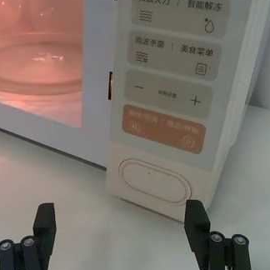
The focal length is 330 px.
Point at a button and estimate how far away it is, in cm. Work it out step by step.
Pixel: (155, 181)
Edges: (120, 167), (190, 195)
Apparent span = sqrt((190 - 120)^2 + (195 - 167)^2) = 75 px
Actual span ≈ 5.6 cm
Depth = focal length * actual span / apparent span = 330 * 5.6 / 75 = 24.6 cm
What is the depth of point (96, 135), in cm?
28.2
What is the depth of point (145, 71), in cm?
21.8
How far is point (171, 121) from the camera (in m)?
0.222
